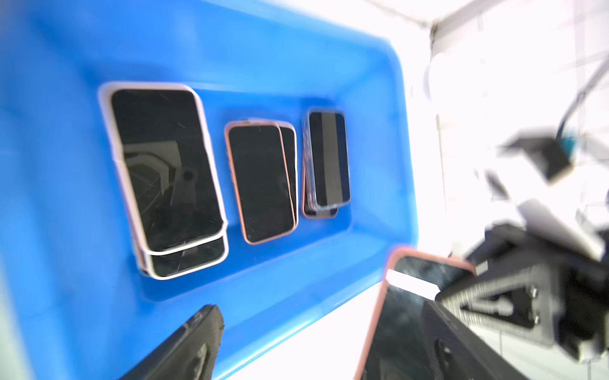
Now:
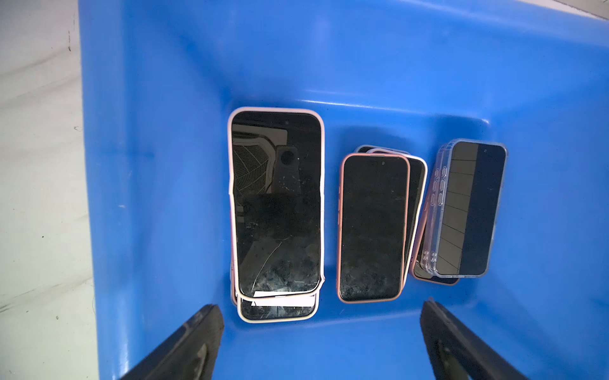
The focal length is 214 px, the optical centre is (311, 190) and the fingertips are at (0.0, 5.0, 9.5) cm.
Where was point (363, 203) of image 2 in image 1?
[250, 162]
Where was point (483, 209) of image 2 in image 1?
[337, 156]
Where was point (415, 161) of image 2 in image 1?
[284, 126]
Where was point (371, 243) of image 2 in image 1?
[263, 192]
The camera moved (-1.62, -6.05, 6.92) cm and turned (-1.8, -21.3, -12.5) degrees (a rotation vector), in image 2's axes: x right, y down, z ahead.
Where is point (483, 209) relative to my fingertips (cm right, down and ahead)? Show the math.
In image 1: (337, 156)
Lens distortion: small, but non-square pixels can throw off triangulation
Estimated depth ~ 24.5 cm
Right of the camera ~ 19.6 cm
Down from the camera ~ 2.0 cm
Offset = (right, down, depth) - fingertips = (19.6, 2.0, 24.5) - (0.0, 5.0, 9.5) = (19.6, -3.0, 15.0) cm
Would the fingertips close on that exact spot? no
